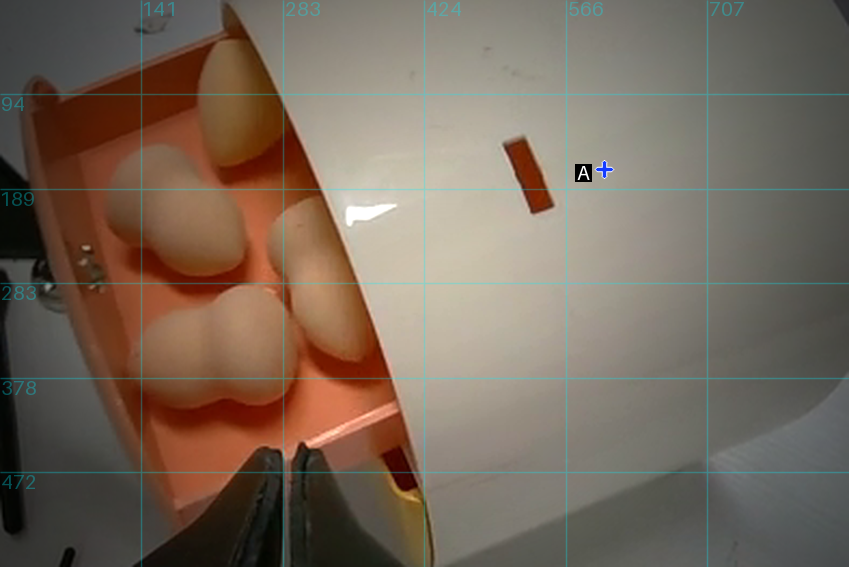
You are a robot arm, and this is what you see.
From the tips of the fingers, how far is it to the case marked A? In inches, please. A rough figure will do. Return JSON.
{"value_in": 6}
